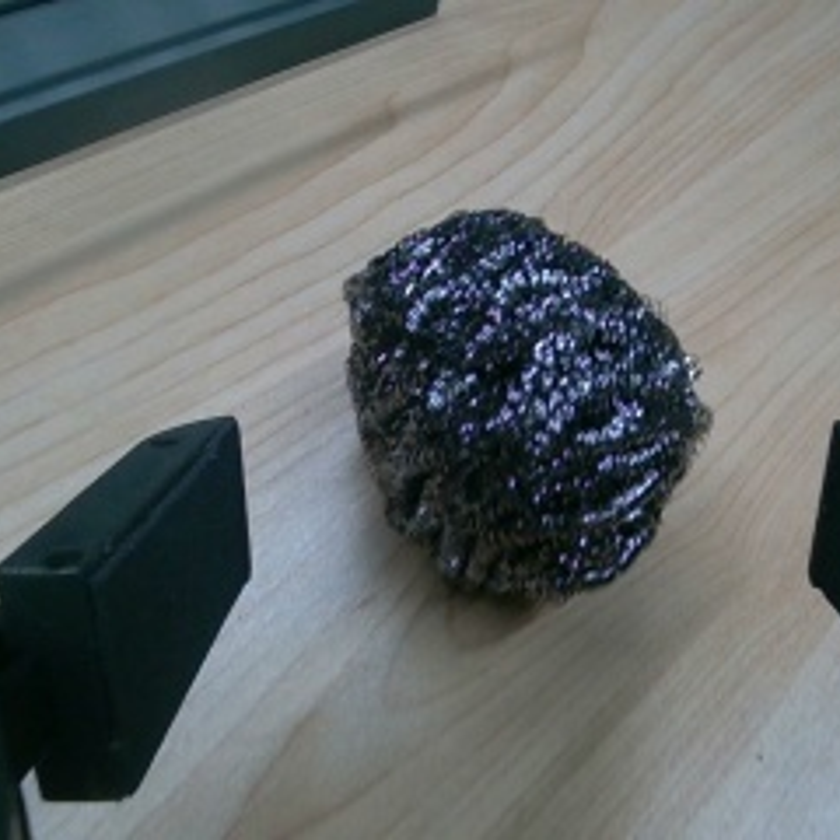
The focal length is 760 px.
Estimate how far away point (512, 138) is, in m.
0.220
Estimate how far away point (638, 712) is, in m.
0.125
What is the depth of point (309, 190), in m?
0.196
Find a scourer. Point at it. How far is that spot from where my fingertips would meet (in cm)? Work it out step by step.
Where the fingertips would meet: pixel (523, 471), depth ≈ 11.4 cm
Scourer: pixel (533, 418), depth ≈ 10.3 cm
Forward = object depth − fingertip depth = 10.3 − 11.4 = -1.1 cm
Right of the fingertips ≈ 0.1 cm
Down from the fingertips ≈ -0.8 cm
Distance = √(forward² + right² + down²) = √((-1.1)² + 0.1² + (-0.8)²) = 1.4 cm
